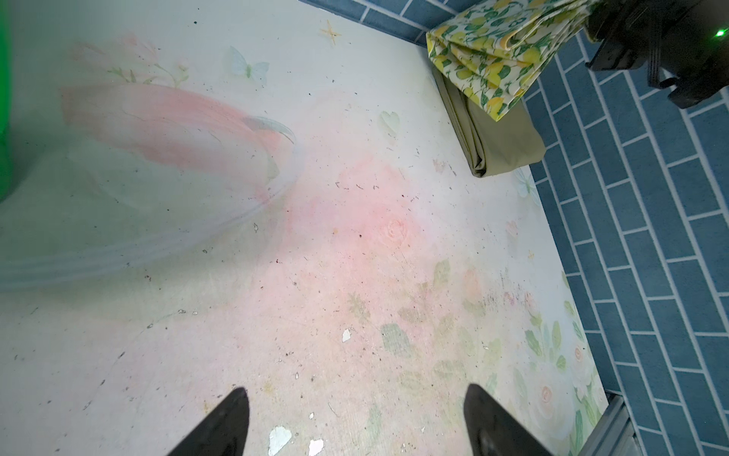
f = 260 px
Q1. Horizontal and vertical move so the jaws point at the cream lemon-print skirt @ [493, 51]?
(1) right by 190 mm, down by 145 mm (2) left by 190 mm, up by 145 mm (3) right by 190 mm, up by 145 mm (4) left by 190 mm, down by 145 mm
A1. (3) right by 190 mm, up by 145 mm

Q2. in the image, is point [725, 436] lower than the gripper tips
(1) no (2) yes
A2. (2) yes

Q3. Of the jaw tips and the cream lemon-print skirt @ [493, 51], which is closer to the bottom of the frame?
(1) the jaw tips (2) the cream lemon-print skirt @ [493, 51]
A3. (1) the jaw tips

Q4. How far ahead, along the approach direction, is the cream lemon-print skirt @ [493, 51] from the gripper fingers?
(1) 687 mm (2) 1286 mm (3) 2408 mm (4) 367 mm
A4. (4) 367 mm

